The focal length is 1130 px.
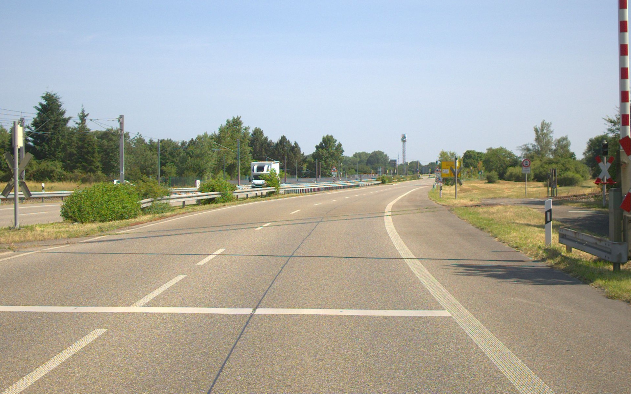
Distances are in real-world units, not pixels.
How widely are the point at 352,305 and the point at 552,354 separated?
12.5 ft

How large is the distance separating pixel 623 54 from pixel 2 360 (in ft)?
43.2

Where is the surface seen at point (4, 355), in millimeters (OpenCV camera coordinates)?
(-2609, 1362, 9496)

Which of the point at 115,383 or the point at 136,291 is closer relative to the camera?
the point at 115,383

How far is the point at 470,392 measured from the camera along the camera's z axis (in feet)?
26.5

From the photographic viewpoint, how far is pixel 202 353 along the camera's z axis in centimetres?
965

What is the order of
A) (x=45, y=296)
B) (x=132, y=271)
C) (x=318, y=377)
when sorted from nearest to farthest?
(x=318, y=377), (x=45, y=296), (x=132, y=271)

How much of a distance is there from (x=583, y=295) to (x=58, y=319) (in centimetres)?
674

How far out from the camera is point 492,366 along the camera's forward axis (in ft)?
30.0

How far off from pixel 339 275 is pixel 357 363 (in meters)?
7.80

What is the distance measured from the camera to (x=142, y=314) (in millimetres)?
12243

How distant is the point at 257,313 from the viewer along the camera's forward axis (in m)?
12.4

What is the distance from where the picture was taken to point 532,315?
1243 centimetres

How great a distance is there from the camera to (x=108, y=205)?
36.7m

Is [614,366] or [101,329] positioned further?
[101,329]

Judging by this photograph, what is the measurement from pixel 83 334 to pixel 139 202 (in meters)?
29.5

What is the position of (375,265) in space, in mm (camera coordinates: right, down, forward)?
(1037, 1207, 18863)

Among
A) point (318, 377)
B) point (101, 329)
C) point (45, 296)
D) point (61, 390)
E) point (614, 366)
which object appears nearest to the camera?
point (61, 390)

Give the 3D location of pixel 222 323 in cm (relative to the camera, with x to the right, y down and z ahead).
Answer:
(-95, 135, 1173)

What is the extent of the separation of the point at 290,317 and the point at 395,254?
9455 millimetres

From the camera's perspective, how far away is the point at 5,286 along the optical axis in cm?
1525

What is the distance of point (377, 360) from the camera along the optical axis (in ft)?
31.0

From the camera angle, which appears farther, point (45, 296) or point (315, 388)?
point (45, 296)
